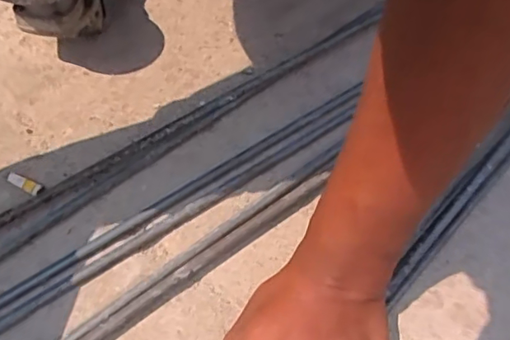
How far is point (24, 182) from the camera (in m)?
0.418
